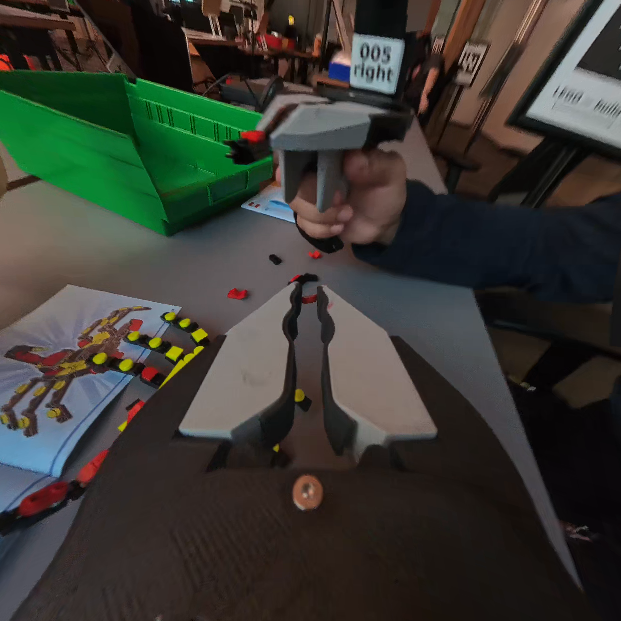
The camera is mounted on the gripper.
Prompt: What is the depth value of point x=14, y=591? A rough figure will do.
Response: approximately 11cm

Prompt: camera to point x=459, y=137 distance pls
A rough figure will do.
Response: approximately 428cm

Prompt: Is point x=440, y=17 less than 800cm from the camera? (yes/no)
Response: yes

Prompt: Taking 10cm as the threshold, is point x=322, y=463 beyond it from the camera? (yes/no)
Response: yes

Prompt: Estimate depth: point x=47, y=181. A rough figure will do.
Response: approximately 35cm

